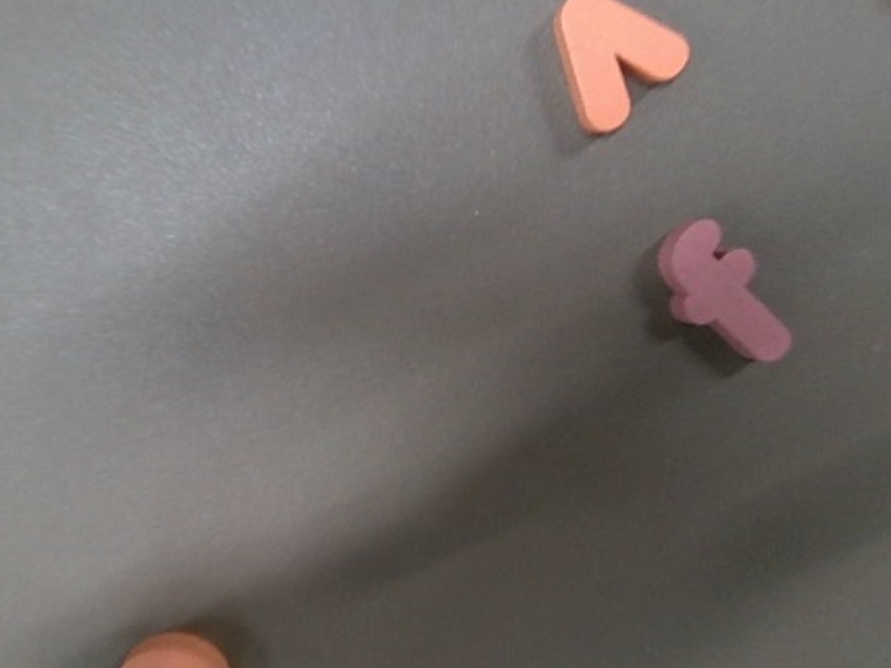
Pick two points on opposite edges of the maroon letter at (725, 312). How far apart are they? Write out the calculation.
Actual size ≈ 3.1 cm
Opposite edges: (684, 227), (748, 358)
Apparent size = √((748 - 684)² + (358 - 227)²) = 146 px
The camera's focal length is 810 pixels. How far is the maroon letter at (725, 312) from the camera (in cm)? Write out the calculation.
Depth = focal length · actual size / apparent size = 810 · 3.1 / 146 = 17.2 cm
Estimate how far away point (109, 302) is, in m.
0.164
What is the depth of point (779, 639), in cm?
18.4
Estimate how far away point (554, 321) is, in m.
0.168
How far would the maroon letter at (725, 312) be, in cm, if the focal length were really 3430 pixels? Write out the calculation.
Depth = focal length · actual size / apparent size = 3430 · 3.1 / 146 = 72.8 cm
